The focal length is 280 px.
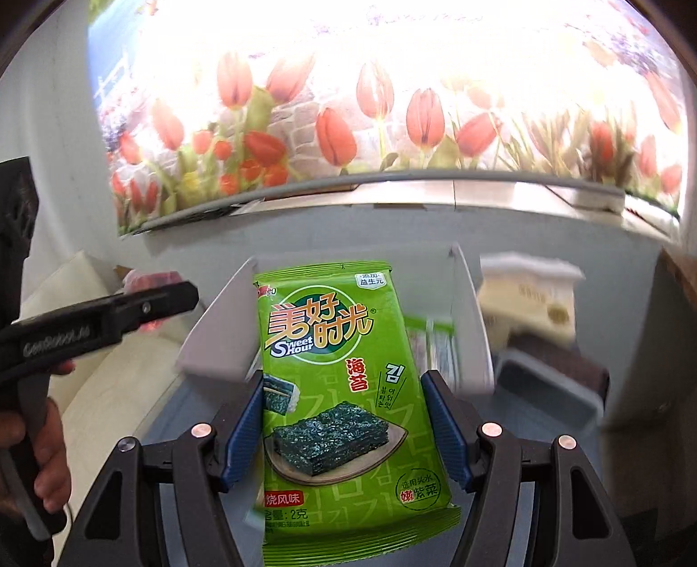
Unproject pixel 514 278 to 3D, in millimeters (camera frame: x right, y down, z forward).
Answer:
(185, -8, 269)

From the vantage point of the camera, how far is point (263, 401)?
3.92 inches

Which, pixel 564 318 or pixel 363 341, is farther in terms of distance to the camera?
pixel 564 318

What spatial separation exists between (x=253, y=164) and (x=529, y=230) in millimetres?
495

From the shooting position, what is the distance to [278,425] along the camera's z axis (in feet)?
0.303

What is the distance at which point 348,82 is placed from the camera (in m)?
0.336

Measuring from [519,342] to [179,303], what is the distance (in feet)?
0.985

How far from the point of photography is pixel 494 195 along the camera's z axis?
0.434 metres

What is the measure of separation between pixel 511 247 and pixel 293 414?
0.451 metres

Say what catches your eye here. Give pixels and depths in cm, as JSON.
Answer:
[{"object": "dark clock", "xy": [551, 384], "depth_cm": 20.1}, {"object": "tissue pack", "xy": [529, 299], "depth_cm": 26.9}, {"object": "green seaweed snack pack", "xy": [341, 375], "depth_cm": 10.7}]

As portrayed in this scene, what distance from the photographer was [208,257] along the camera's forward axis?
682 mm

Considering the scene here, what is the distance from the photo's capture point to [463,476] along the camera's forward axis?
0.199 feet

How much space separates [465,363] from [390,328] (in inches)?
6.94

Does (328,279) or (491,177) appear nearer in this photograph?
(328,279)

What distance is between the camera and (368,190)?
1.717 ft

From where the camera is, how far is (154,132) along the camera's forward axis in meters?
0.434

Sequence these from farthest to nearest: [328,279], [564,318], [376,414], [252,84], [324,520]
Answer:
[252,84] > [564,318] > [328,279] > [376,414] > [324,520]

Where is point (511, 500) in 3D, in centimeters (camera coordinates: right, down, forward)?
(4.0, 5.0, 4.1)
